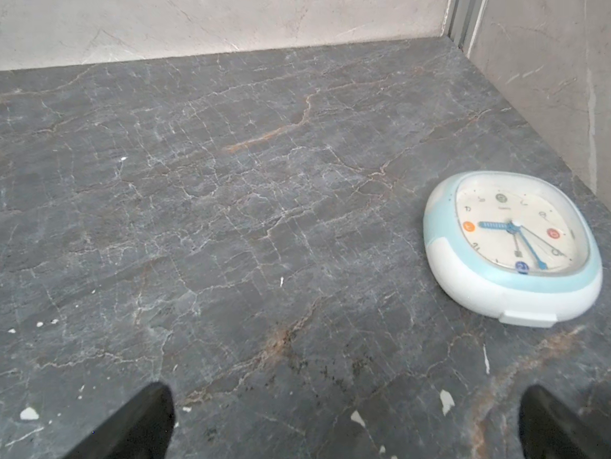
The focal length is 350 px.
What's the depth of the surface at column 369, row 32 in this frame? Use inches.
About 17.7 inches
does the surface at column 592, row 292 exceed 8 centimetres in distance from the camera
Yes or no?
Yes
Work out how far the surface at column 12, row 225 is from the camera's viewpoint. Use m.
About 0.272 metres
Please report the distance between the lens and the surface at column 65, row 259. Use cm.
About 25.3 centimetres
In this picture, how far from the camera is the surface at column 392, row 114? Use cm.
About 33.3 centimetres
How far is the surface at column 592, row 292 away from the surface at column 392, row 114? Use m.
About 0.218 metres
